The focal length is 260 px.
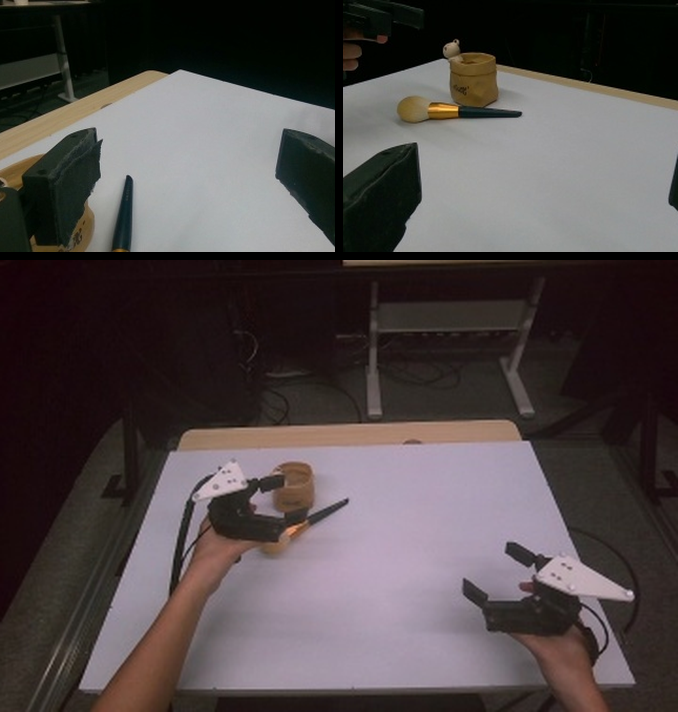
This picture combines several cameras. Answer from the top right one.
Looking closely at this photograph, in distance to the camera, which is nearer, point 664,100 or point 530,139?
point 530,139

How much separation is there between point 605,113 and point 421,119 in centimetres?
28.8

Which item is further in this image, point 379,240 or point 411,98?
point 411,98

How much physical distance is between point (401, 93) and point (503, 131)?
0.874 ft

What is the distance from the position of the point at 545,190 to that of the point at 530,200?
0.84 inches

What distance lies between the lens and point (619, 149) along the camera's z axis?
31.1 centimetres

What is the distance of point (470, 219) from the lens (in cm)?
23.2

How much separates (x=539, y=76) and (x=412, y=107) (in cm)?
31.8

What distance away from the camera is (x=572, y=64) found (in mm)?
1748

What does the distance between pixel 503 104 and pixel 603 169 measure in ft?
0.722

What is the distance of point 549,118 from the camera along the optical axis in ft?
1.290

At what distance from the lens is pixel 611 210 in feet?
0.758

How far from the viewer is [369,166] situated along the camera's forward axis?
0.233 feet

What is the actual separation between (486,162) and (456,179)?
4.3cm

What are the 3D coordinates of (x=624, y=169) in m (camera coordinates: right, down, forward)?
(0.128, 0.048, 0.280)

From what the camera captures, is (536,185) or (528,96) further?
(528,96)

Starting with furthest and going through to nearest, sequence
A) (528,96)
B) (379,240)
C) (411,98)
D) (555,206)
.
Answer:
(528,96)
(411,98)
(555,206)
(379,240)

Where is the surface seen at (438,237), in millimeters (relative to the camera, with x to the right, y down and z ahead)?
(-61, 95, 218)

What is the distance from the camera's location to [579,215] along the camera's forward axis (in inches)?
8.98

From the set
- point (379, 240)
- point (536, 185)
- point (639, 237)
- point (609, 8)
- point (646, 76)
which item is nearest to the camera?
point (379, 240)

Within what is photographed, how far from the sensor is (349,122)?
42.2 cm

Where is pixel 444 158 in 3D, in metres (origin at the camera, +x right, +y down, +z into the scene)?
(-0.081, 0.040, 0.318)

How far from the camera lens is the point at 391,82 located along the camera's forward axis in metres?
0.579
